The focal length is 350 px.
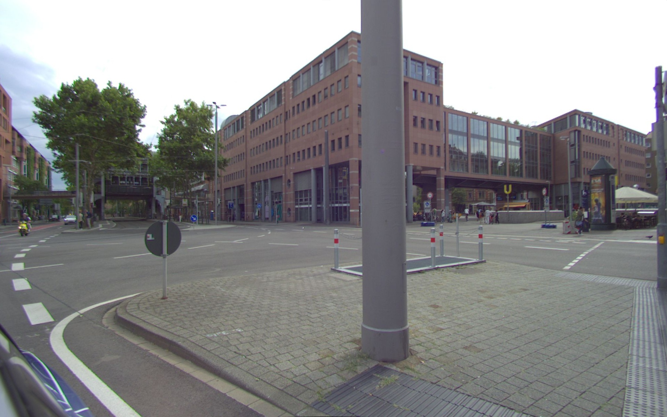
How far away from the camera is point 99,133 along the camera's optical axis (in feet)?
126

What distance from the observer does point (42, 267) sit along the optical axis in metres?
10.2

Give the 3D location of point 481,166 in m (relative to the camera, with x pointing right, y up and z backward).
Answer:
(28.20, 7.25, -63.78)

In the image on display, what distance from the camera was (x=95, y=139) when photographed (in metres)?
35.2

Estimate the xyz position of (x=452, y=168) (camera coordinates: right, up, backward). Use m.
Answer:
(19.75, 6.05, -54.93)

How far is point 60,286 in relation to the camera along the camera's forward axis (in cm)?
751

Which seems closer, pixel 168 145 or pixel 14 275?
pixel 14 275

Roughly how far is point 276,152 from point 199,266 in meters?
43.9

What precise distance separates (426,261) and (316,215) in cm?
3517

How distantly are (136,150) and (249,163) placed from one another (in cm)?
2506

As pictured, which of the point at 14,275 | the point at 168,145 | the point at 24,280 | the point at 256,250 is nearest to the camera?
the point at 24,280

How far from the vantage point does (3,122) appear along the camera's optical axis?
5849cm

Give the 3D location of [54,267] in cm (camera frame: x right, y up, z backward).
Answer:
(-796, -170, -1006)

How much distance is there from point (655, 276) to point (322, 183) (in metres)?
35.5

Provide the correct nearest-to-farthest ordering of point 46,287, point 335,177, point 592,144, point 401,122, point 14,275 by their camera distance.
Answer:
point 401,122 < point 46,287 < point 14,275 < point 335,177 < point 592,144

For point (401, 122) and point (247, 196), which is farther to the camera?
point (247, 196)

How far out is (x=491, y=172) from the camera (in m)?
59.9

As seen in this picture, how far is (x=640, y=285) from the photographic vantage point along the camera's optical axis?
637 centimetres

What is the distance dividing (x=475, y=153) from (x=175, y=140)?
47543mm

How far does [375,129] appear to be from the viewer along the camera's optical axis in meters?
3.39

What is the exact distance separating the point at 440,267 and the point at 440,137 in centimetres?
3938

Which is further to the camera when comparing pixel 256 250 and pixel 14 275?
pixel 256 250

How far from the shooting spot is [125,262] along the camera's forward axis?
10943mm
